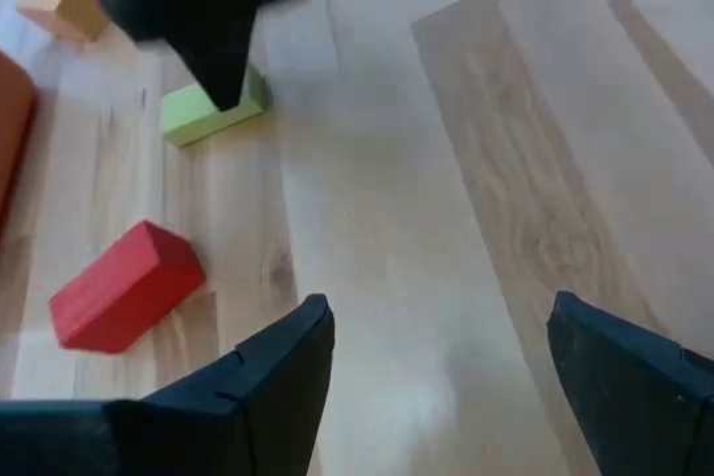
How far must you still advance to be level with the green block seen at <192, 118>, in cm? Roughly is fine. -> 15 cm forward.
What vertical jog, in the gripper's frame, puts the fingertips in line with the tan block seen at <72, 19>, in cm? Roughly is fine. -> Move 10 cm up.
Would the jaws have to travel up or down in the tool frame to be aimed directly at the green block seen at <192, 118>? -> Move up.
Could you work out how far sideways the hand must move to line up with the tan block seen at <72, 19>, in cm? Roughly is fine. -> Probably 26 cm to the left.
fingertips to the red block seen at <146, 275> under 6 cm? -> No.
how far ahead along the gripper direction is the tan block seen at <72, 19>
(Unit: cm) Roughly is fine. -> Looks like 26 cm.
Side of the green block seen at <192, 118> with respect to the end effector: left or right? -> Left!
